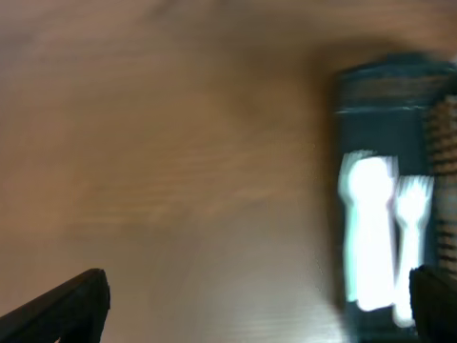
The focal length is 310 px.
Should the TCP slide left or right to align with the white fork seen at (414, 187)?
right

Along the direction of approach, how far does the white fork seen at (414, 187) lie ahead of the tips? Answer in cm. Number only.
23.2

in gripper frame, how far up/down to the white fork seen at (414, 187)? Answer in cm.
down 9.5

